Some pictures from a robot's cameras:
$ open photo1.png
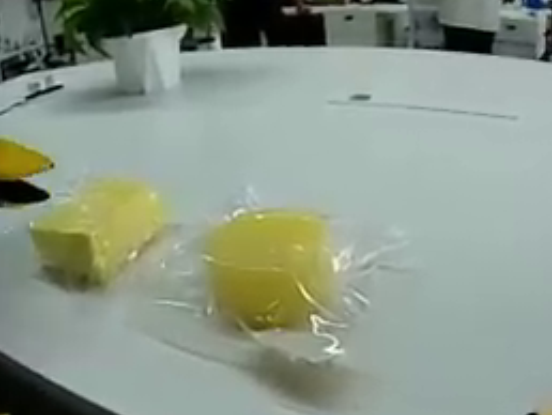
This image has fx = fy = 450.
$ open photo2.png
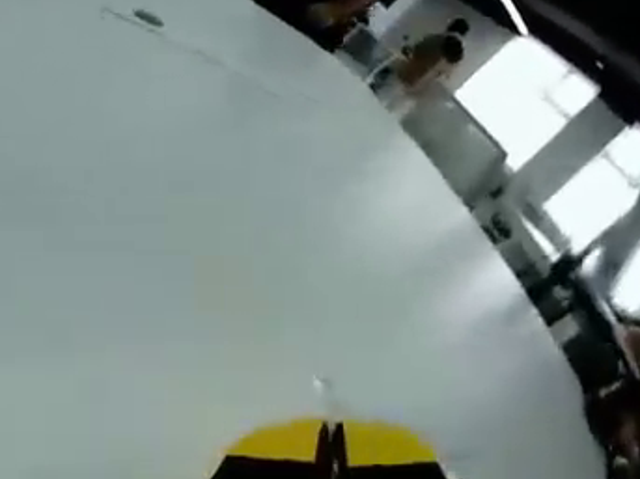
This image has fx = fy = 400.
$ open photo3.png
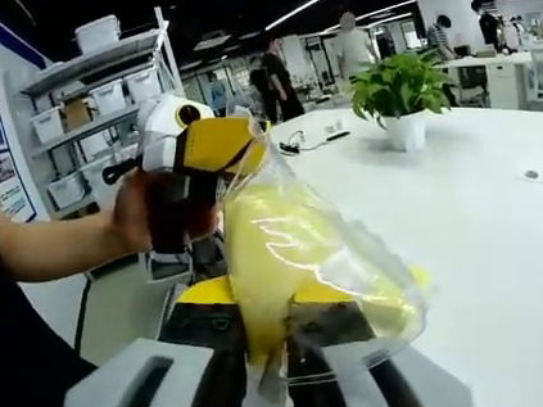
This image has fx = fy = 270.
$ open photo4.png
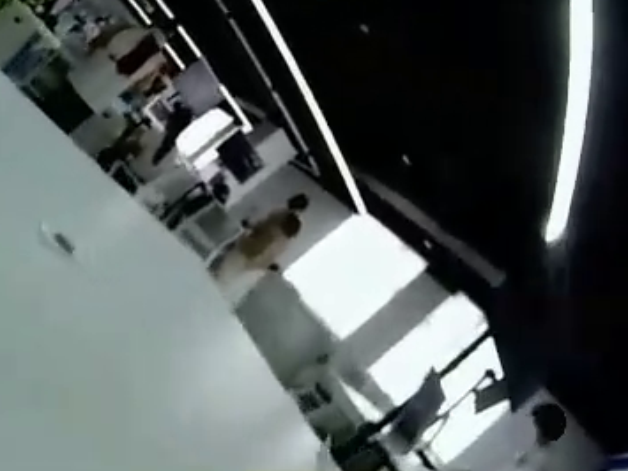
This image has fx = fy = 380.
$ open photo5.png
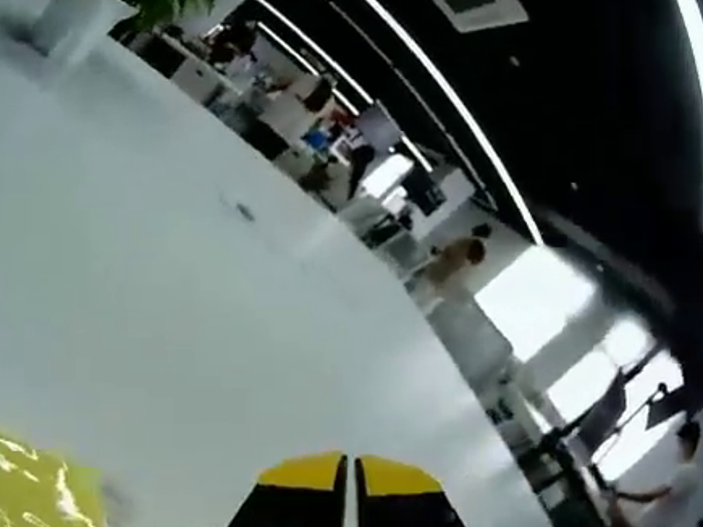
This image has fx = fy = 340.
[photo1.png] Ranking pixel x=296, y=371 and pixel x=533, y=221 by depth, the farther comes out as pixel x=533, y=221.
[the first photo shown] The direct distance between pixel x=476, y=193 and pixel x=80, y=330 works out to 0.339 metres.
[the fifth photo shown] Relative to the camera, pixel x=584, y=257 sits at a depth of 4.442 metres.
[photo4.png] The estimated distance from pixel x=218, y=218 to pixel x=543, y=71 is 2.725 metres.
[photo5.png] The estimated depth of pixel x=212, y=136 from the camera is 0.686 metres.
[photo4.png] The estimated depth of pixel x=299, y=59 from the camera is 4.038 metres.
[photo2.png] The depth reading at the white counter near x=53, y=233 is 0.134 metres.
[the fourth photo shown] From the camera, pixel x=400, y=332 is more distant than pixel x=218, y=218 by 1.636 metres.
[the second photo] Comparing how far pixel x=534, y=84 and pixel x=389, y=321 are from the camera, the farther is pixel x=534, y=84.
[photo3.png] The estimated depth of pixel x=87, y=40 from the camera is 1.548 metres.
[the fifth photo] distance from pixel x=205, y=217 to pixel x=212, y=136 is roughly 0.420 metres
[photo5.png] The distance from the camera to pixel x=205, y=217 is 0.367 metres.
